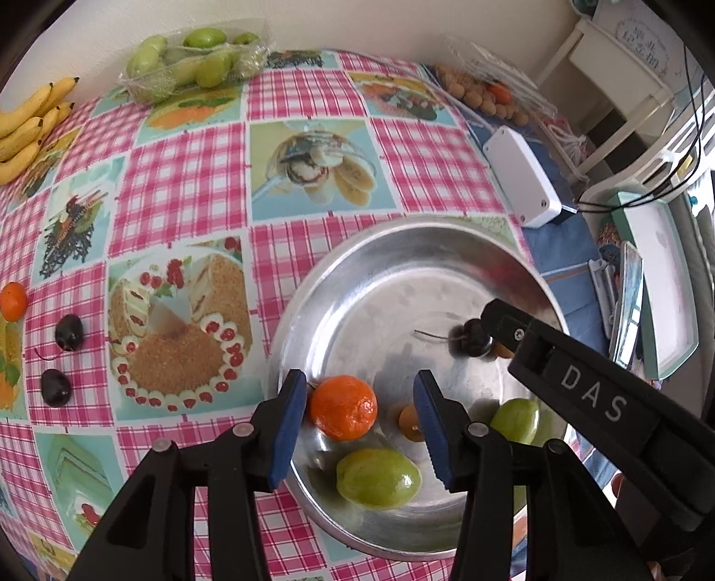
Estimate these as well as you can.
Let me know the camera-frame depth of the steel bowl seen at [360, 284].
Around 18.3 cm
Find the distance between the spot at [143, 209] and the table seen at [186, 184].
Around 4.2 cm
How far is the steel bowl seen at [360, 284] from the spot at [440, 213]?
Around 10.6 cm
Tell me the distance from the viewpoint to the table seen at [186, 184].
Around 18.7 cm
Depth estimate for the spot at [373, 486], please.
Around 12.0 cm
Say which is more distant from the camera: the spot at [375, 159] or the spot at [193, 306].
The spot at [375, 159]
